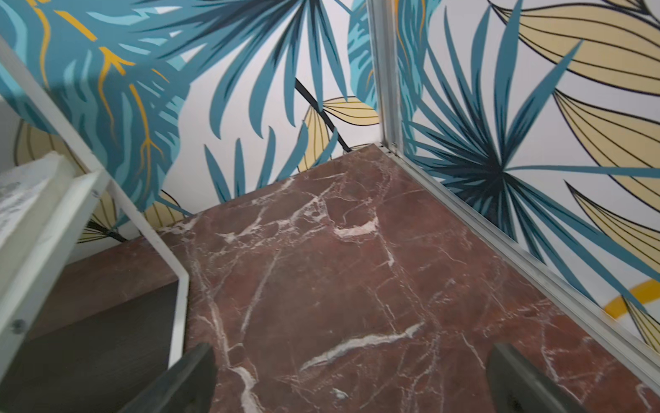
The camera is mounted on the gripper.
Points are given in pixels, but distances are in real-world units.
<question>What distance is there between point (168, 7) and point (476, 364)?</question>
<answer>distance from point (168, 7) to point (476, 364) is roughly 546 mm</answer>
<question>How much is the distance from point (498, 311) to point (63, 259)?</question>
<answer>In the real scene, point (498, 311) and point (63, 259) are separated by 374 mm, point to point.</answer>
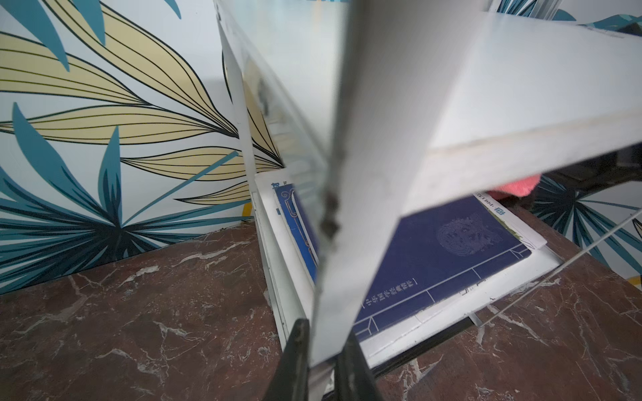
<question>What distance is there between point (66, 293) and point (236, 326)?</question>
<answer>distance from point (66, 293) to point (236, 326) is roughly 274 mm</answer>
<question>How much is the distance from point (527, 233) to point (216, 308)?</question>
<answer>In the real scene, point (527, 233) and point (216, 308) are separated by 409 mm, point to point.</answer>
